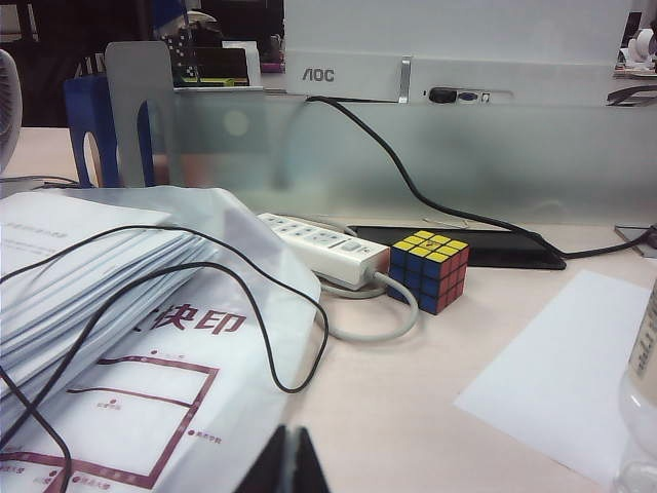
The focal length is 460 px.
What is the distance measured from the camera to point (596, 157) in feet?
2.072

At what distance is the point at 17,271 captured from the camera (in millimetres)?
349

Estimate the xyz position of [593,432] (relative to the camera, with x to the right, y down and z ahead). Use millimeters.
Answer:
(176, 127, 321)

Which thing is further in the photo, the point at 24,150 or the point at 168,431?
the point at 24,150

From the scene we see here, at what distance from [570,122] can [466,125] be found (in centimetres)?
13.3

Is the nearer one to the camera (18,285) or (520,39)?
(18,285)

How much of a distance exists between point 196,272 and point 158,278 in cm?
6.5

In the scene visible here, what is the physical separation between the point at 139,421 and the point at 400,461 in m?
0.165

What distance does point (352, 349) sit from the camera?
1.313ft

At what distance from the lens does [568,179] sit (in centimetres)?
64.8

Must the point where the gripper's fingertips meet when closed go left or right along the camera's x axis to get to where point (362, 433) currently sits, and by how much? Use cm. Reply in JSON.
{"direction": "right", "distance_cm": 2.7}

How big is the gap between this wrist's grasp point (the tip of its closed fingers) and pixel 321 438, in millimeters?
236

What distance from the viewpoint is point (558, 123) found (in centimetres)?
61.8

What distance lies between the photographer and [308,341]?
376 millimetres

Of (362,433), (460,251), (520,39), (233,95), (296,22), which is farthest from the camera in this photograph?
(296,22)

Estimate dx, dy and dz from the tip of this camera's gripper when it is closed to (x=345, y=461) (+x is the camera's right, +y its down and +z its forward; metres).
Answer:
(0.014, 0.098, 0.202)

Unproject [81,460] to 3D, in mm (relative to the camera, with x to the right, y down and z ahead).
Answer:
(-142, 119, 260)

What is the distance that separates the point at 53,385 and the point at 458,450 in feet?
0.854

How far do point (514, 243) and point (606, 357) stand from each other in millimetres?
214

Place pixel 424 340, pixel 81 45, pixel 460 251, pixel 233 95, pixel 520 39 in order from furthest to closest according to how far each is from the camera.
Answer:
pixel 81 45
pixel 520 39
pixel 233 95
pixel 460 251
pixel 424 340

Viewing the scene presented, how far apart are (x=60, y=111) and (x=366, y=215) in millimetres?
1669

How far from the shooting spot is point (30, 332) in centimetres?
29.6

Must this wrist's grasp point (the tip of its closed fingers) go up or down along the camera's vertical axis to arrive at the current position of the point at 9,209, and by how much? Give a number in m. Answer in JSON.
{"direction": "up", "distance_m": 0.077}

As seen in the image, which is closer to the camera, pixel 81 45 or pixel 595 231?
pixel 595 231

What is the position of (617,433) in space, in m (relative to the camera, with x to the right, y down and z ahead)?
(0.192, 0.128, 0.320)

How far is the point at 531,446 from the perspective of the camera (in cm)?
31.0

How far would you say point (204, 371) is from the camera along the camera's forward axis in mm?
330
